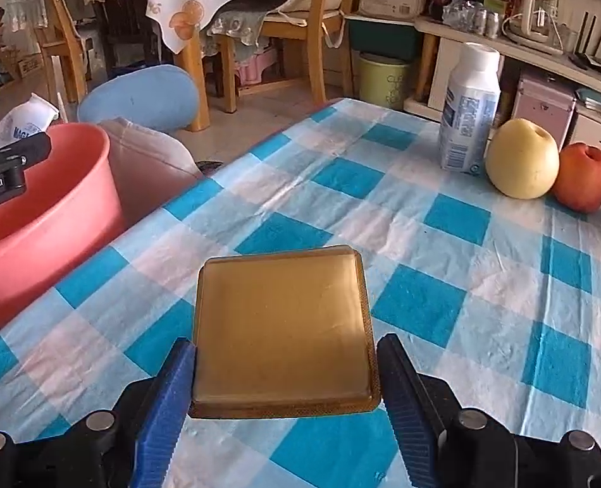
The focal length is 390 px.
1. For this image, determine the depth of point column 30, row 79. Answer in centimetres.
245.1
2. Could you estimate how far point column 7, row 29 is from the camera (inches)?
83.3
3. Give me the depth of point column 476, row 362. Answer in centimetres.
21.6
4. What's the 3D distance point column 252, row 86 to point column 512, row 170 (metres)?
1.598
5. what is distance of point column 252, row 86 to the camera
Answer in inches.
67.4
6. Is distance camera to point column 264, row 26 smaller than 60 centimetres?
No
